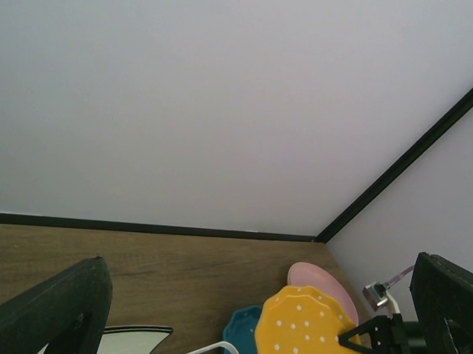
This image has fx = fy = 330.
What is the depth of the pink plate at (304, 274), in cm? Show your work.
Real size ≈ 19.3 cm
Edges: (291, 267), (354, 306)
Size in the image = √((354 − 291)² + (306 − 267)²) = 74 px
Distance = focal length × real size ÷ size in the image = 330 × 19.3 ÷ 74 = 86.1 cm
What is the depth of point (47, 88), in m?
0.418
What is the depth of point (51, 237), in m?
0.516
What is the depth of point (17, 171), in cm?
47.6
